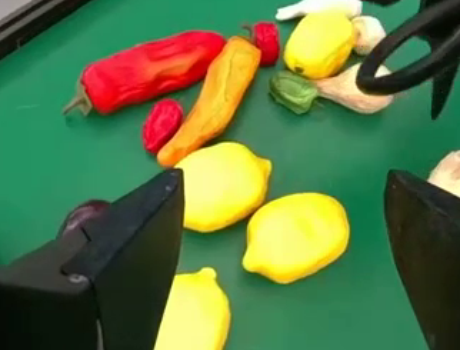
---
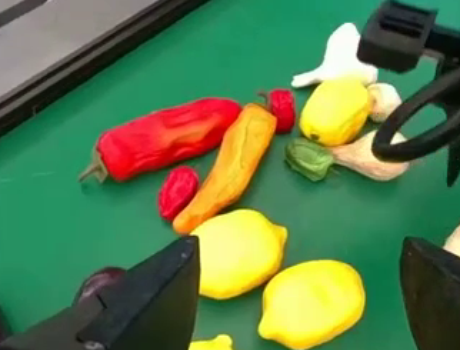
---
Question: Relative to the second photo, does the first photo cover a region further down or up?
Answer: down

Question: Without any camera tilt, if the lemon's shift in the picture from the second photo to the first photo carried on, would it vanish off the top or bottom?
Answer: top

